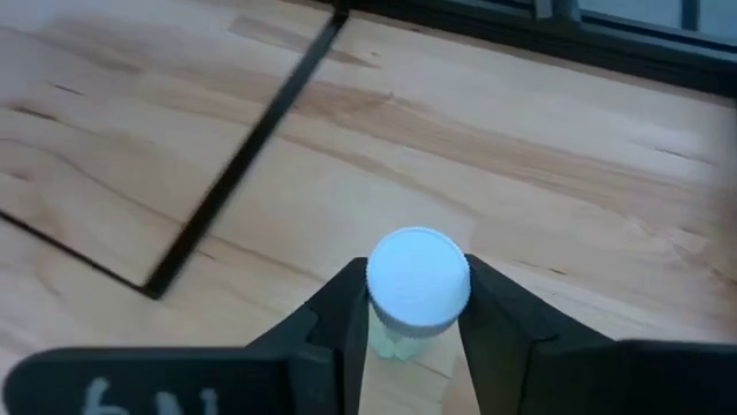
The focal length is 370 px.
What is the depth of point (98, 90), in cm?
21.8
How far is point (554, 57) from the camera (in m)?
0.225
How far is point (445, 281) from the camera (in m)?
0.089
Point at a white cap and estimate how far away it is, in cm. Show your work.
Location: (418, 272)
Endpoints: (415, 227), (421, 337)
Size in pixels = √((421 - 415)² + (337 - 227)²) = 110 px
Actual size ≈ 2.7 cm
Depth = focal length × actual size / size in pixels = 370 × 2.7 / 110 = 9.1 cm
